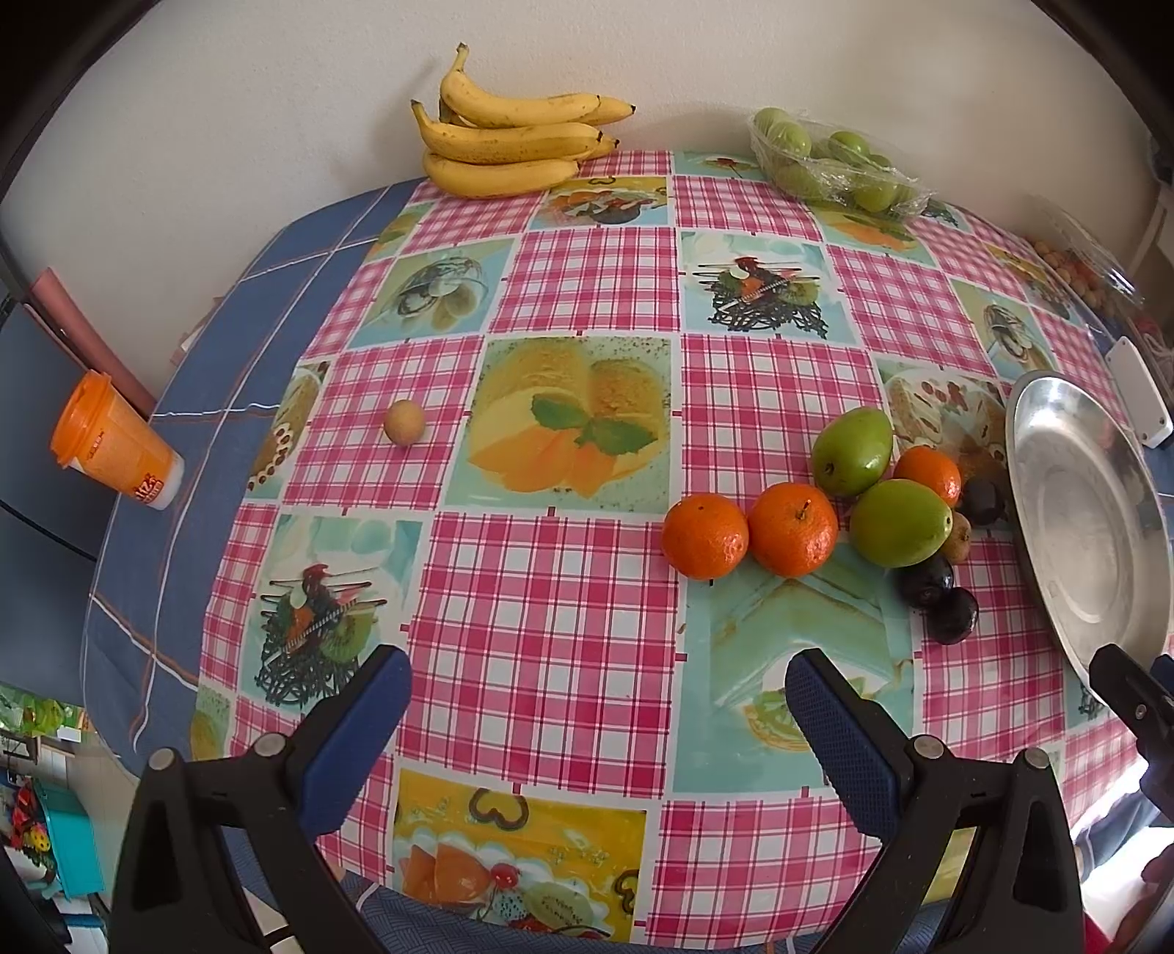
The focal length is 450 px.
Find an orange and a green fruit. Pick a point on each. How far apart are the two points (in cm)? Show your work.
Orange: pixel (706, 534), depth ~ 17.5 cm
Green fruit: pixel (899, 525), depth ~ 15.7 cm
Gap in the image plane ~ 8.2 cm
Depth gap = 17.5 - 15.7 = 1.8 cm
Straight-line distance = sqrt(gap in the image plane**2 + depth gap**2) = sqrt(8.2**2 + 1.8**2) = 8.4 cm
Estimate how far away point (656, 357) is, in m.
0.252
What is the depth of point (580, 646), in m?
0.191
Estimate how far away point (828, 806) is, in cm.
14.8
